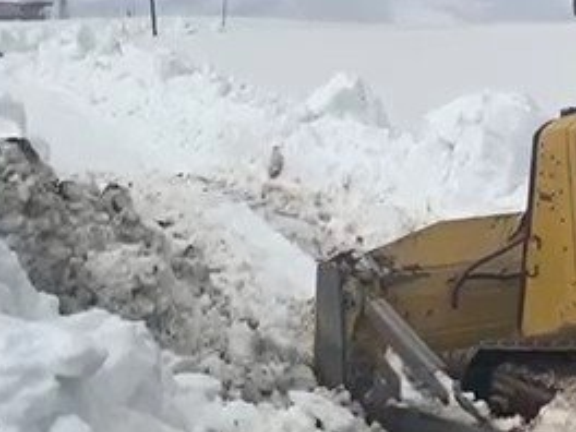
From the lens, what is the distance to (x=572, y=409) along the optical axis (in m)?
6.84

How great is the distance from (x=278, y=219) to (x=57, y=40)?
1004 cm

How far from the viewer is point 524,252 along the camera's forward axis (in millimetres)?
7702

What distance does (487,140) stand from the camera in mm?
13808

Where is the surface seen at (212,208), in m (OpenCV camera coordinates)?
(-0.54, -0.05, 11.64)

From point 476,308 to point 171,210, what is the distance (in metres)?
3.66

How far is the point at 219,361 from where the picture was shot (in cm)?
779

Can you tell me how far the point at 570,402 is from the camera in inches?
271

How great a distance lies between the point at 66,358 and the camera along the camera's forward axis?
5.17 meters

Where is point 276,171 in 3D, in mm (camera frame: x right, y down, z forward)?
(-99, -392, 13978)

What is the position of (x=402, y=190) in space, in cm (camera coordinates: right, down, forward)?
(100, -22, 1371)

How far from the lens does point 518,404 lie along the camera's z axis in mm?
7306

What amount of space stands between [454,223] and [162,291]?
1564mm

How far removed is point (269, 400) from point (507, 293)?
4.62ft

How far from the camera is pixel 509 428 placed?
7079 mm

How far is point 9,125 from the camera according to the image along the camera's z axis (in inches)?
451

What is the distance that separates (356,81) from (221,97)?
162cm
